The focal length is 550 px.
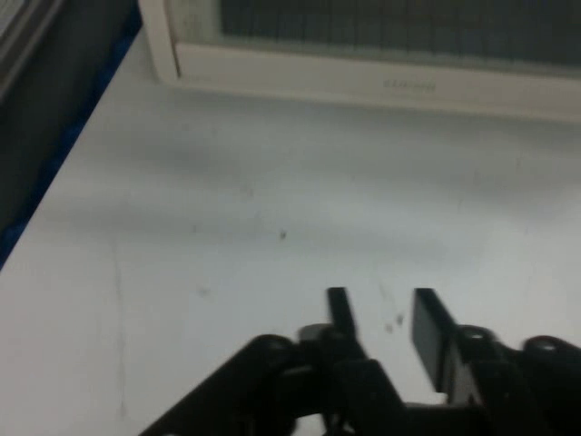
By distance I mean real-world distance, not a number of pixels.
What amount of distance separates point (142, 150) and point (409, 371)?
0.982 ft

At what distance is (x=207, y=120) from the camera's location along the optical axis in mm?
517

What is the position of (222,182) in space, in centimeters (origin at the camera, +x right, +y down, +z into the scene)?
(-6.1, -3.1, 48.7)

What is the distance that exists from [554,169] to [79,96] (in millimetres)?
558

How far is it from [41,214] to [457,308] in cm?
35.2

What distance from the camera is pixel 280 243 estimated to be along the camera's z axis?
461mm

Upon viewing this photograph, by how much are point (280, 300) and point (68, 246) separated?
17.9cm

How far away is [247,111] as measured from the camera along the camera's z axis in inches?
20.57

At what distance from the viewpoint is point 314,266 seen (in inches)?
17.87

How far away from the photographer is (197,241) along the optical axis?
1.507 feet

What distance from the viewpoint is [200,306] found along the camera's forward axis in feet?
1.426

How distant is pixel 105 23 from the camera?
2.354 feet

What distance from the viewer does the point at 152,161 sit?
49.6 centimetres

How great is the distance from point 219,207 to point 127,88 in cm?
16.2

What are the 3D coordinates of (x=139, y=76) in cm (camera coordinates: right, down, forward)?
(-14.8, -13.7, 53.9)

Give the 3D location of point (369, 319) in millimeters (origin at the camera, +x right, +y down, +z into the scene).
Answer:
(62, 81, 436)

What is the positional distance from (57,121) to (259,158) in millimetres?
315

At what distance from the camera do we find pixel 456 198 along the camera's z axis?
1.593ft
